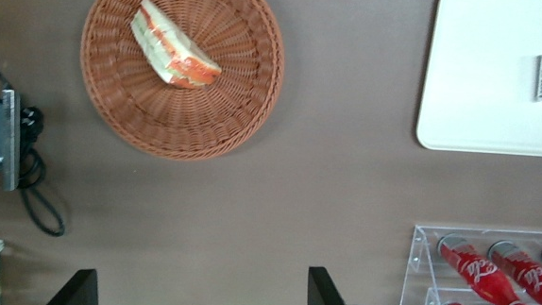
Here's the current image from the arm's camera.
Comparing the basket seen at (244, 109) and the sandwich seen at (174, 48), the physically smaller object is the sandwich.
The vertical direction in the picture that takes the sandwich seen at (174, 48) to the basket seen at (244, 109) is down.
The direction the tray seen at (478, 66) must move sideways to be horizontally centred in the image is left.
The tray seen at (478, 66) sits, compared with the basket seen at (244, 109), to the right in the photo.
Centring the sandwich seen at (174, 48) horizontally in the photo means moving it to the right.
